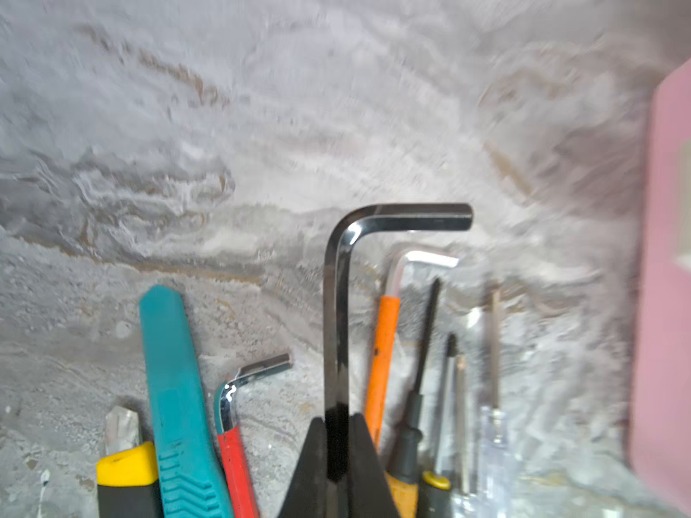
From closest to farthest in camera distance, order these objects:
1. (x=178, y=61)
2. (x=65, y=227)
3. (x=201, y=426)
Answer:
(x=201, y=426)
(x=65, y=227)
(x=178, y=61)

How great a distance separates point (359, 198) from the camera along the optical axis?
193mm

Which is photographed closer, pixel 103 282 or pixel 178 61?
pixel 103 282

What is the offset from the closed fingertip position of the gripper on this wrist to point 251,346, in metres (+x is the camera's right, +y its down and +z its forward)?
(-0.054, -0.003, 0.083)

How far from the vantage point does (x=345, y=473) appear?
3.37 inches

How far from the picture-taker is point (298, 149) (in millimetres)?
196

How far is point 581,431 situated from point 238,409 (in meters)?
0.21

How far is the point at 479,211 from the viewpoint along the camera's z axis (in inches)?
7.68

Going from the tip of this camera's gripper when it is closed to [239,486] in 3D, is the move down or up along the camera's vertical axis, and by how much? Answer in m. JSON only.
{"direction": "down", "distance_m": 0.064}

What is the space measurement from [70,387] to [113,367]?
0.03m

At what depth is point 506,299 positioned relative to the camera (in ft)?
0.61

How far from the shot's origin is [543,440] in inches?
6.84

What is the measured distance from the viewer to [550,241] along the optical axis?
0.19 meters

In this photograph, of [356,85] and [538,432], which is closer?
[538,432]

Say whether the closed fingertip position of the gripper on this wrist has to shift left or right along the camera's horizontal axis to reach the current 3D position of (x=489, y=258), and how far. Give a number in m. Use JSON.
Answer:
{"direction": "right", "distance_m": 0.096}

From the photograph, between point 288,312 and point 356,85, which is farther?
point 356,85

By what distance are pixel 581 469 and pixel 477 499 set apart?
0.07m

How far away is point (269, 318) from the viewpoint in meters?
0.18

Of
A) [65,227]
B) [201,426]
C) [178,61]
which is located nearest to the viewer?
[201,426]

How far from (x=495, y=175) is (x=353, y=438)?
0.603 ft

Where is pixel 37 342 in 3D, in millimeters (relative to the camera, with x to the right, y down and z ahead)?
(-189, 48, 170)

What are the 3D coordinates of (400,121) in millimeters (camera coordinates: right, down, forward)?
(37, -88, 203)

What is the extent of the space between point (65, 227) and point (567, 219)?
1.071 ft

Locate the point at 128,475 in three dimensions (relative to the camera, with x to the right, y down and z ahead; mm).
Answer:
(-118, 110, 150)

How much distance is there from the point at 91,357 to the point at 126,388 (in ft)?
0.09

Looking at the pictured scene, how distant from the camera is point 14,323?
0.17 meters

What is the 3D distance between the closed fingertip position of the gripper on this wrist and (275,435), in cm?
9.6
